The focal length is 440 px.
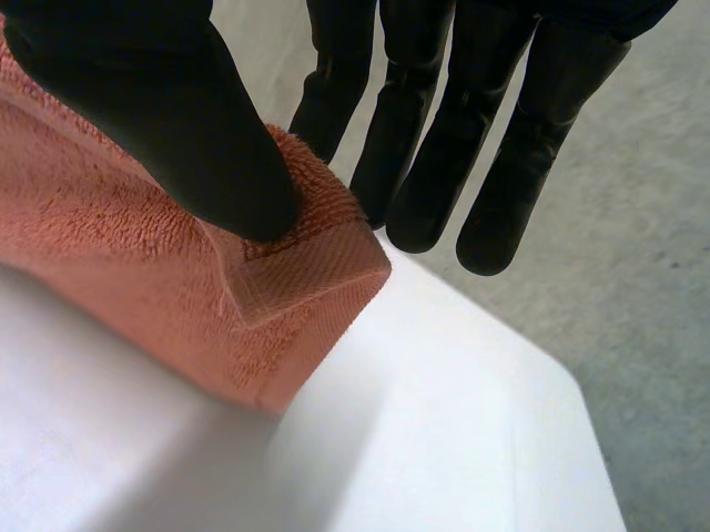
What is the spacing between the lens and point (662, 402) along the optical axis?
643 mm

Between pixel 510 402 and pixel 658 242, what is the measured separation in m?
0.318

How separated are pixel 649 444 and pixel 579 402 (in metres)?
0.192

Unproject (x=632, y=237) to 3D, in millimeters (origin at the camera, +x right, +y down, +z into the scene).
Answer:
(388, -34, 597)

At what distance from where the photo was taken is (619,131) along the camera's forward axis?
0.567 m

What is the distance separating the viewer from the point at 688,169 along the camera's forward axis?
0.556m

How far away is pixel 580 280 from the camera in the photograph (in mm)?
633

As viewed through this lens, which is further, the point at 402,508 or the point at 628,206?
the point at 628,206

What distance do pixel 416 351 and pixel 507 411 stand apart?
0.116m

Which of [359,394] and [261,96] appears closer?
[359,394]

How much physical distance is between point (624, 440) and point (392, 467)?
1.773 feet

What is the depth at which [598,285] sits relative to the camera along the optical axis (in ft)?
2.057

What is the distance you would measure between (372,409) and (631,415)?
0.512 metres

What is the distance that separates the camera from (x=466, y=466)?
36.4 cm

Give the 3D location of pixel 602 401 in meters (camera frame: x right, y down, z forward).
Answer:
(0.389, 0.216, 0.670)

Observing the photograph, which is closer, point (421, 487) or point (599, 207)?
point (421, 487)

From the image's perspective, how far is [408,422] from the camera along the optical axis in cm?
38.0

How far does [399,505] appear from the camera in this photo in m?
0.302

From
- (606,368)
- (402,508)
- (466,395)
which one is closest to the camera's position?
(402,508)

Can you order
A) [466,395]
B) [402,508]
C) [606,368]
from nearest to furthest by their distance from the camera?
[402,508] < [466,395] < [606,368]

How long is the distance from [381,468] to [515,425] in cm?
19.9

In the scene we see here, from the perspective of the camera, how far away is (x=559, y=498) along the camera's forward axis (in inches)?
15.47

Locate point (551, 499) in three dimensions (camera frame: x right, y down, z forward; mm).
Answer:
(179, 211, 386)
